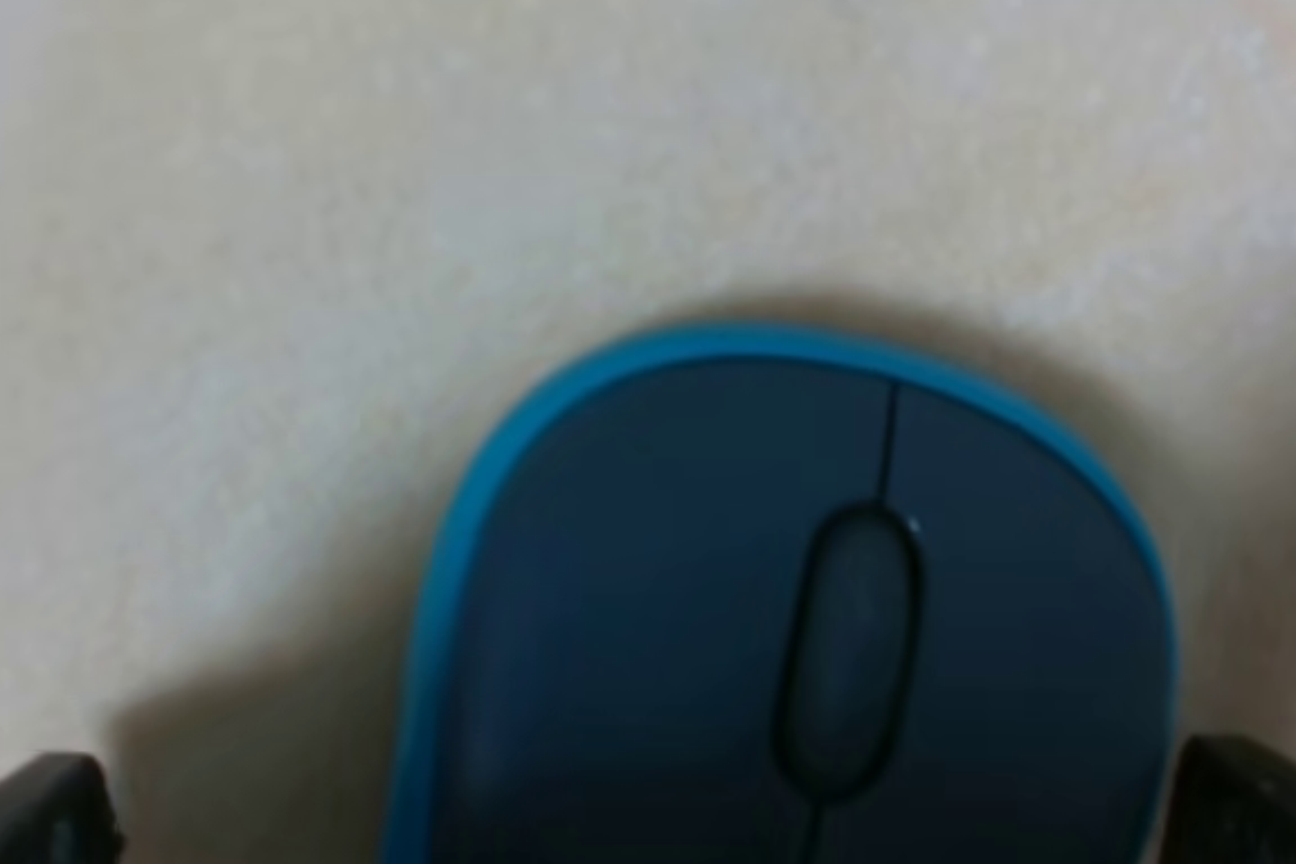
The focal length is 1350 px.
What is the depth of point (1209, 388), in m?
0.115
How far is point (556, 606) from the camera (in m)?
0.096
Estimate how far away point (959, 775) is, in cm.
9.7
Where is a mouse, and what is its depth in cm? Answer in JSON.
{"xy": [786, 700], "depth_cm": 9.6}
